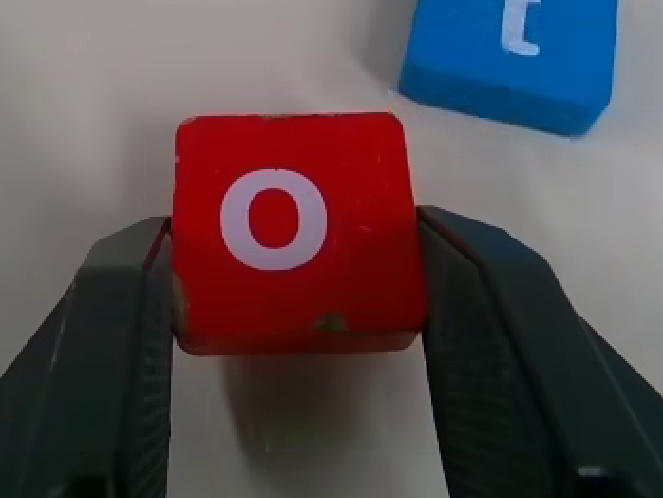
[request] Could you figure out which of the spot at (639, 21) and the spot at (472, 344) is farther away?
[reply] The spot at (639, 21) is deeper.
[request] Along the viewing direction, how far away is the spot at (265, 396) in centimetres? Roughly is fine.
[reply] I'd estimate 11 cm.
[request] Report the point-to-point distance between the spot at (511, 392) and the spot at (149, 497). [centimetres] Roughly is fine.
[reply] Around 3 cm, point to point.
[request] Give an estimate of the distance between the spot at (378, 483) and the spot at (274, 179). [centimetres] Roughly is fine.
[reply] Approximately 4 cm.
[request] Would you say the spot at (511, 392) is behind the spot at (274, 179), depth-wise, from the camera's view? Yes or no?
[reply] No
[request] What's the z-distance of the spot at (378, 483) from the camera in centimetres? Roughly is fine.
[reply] Depth: 10 cm.
